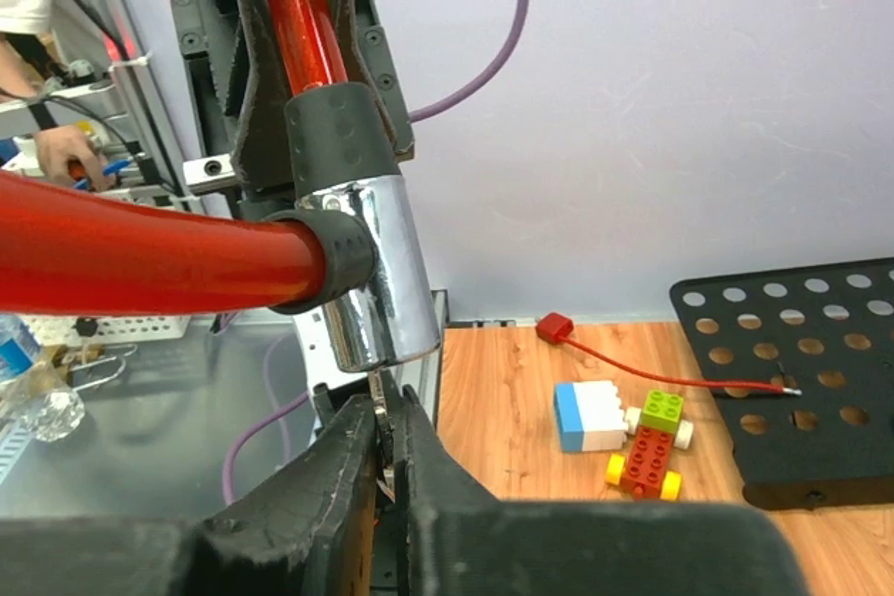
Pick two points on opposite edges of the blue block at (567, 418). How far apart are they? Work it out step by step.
True span ≈ 6.8 cm
Opposite edges: (561, 384), (574, 451)
Span in the image = √((574 - 561)² + (451 - 384)²) = 68 px
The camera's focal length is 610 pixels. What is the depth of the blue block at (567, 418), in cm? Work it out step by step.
Depth = focal length × true span / span in the image = 610 × 6.8 / 68 = 61.0 cm
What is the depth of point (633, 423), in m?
0.59
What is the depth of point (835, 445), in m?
0.52
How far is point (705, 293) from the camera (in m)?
0.67
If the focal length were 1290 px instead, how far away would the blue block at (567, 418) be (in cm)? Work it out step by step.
Depth = focal length × true span / span in the image = 1290 × 6.8 / 68 = 129.0 cm
